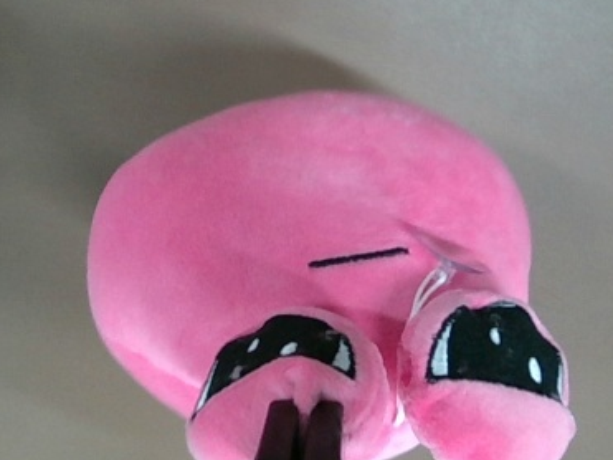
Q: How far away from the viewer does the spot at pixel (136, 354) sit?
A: Depth: 31.8 cm.
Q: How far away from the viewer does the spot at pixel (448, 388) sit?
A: Depth: 16.2 cm.
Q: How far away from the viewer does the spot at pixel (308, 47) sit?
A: Depth: 39.2 cm.
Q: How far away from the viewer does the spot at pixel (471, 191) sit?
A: Depth: 31.6 cm.
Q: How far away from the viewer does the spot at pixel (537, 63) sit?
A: Depth: 39.0 cm.
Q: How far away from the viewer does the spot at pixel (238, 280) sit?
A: Depth: 29.7 cm.
